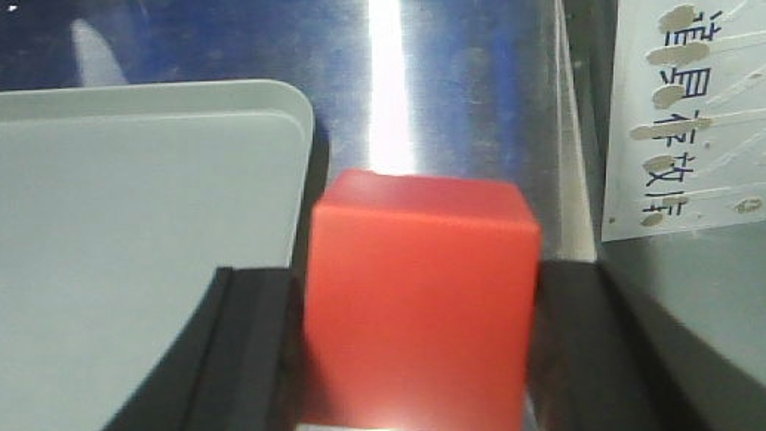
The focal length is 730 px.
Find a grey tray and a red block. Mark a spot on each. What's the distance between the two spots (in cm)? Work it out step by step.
Grey tray: at (95, 206), depth ≈ 36.1 cm
Red block: at (424, 262), depth ≈ 10.2 cm
Gap across the image ≈ 15.8 cm
Depth gap = 36.1 − 10.2 = 25.9 cm
Straight-line distance = √(gap across the image² + depth gap²) = √(15.8² + 25.9²) = 30.3 cm
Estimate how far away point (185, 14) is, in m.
0.46
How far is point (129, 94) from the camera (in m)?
0.39
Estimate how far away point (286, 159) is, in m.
0.36
